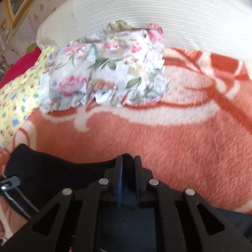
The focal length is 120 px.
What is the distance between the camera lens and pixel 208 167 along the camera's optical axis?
0.143 meters

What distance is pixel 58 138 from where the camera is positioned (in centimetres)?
27.3

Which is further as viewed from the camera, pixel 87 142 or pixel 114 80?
pixel 114 80

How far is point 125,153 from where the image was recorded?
7.92 inches

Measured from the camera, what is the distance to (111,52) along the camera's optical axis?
288mm

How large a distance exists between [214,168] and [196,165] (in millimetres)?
31

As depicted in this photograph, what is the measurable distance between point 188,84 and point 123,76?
0.557ft

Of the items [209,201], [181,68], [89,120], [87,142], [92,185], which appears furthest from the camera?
[181,68]

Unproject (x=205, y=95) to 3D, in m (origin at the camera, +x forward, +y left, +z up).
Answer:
(0.229, -0.185, 0.072)

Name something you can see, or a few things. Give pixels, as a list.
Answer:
- white ribbed headboard (167, 25)
- red cushion (18, 65)

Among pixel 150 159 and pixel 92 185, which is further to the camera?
pixel 150 159

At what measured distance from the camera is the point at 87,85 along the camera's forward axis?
0.316 meters

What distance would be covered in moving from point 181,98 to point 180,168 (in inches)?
6.29

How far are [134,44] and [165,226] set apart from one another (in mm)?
368

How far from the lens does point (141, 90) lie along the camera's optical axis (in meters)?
0.285

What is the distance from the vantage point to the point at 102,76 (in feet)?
0.931

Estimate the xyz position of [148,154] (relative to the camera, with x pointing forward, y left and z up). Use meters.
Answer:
(0.190, -0.038, -0.047)

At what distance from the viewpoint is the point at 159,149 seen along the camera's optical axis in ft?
0.627
